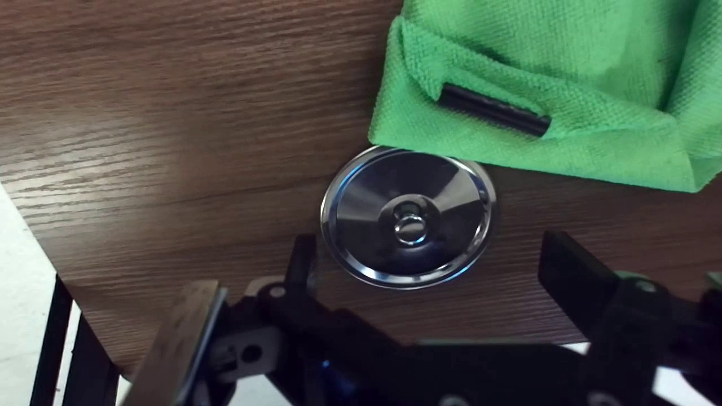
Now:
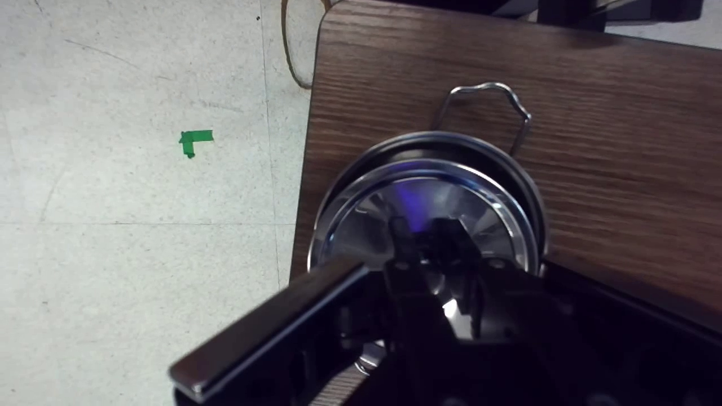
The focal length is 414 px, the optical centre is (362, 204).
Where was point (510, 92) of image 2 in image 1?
out of view
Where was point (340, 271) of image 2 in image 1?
on the gripper
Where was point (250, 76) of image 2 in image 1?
out of view
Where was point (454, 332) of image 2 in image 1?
on the gripper
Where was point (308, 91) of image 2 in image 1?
out of view
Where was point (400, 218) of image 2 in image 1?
moved
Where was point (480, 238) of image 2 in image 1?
moved
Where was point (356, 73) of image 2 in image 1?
out of view
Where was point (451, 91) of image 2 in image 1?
out of view
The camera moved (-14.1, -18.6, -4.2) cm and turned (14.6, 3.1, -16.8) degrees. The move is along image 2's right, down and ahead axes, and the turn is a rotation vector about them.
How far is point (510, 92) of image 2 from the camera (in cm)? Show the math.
Match in image 1: out of view, so can't triangulate
Depth: about 18.0 cm
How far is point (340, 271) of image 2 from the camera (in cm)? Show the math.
Match in image 1: it moves with the camera, so can't triangulate
Depth: about 12.2 cm
